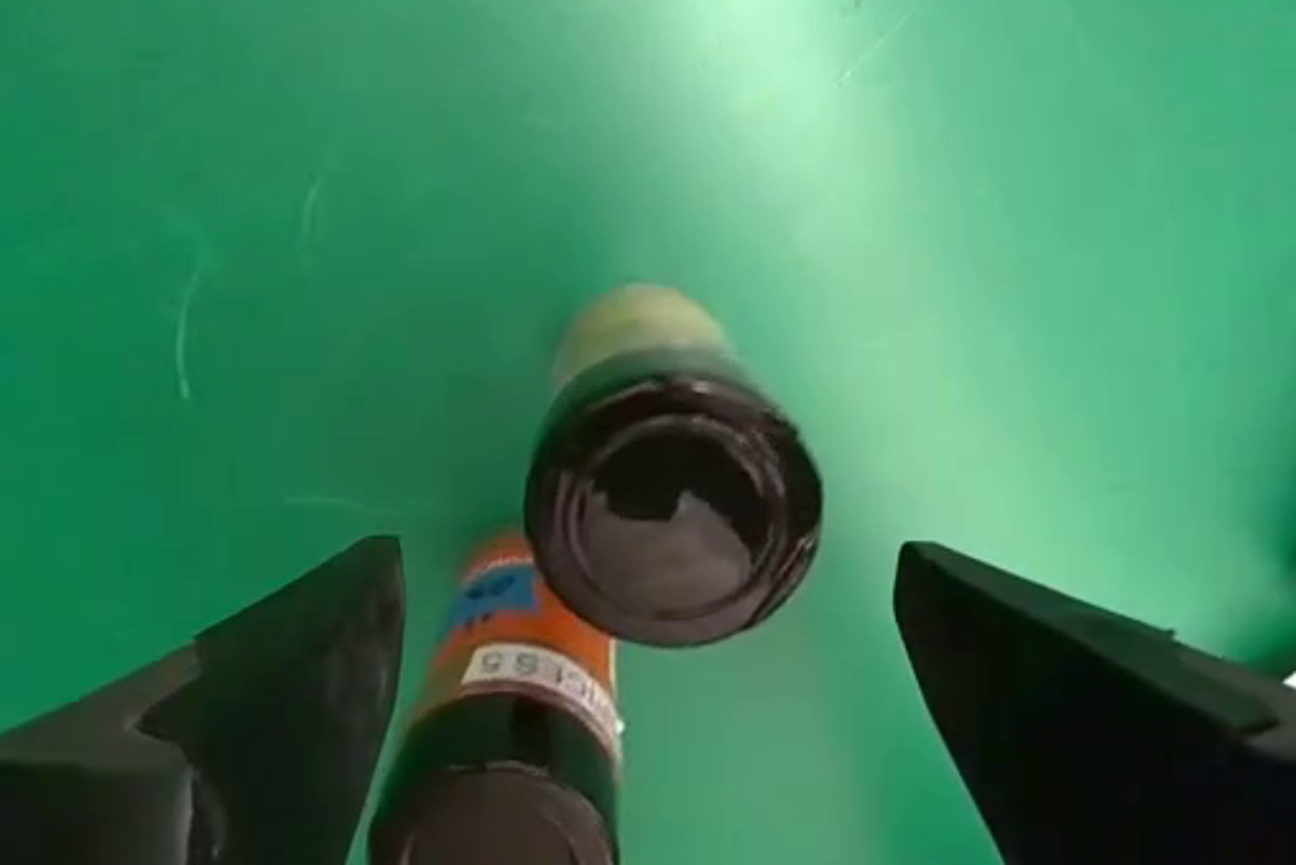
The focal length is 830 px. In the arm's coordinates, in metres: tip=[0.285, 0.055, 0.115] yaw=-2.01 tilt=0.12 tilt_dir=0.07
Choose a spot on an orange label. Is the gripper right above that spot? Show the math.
Orange label: pixel (544, 623)
Spot straight below the gripper: (655, 549)
Error right in the image ≈ -0.021 m
Error up in the image ≈ -0.035 m
Image right, in the arm's axes = (cos(yaw), sin(yaw)) = (cos(-2.01), sin(-2.01)) = (-0.425, -0.905)
Image up, in the arm's axes = (-sin(yaw), cos(yaw)) = (0.905, -0.425)
Move = error right × image right + error up × image up = -0.021 × (-0.425, -0.905) + (-0.035) × (0.905, -0.425) = (-0.023, 0.034) m
Target = tip + move = (0.285, 0.055) + (-0.023, 0.034) = (0.262, 0.089) m
Length of the move = √((-0.023)² + 0.034²) = 0.041 m
Lined up (within 0.02 m)? 0.041 ≥ 0.02, so no
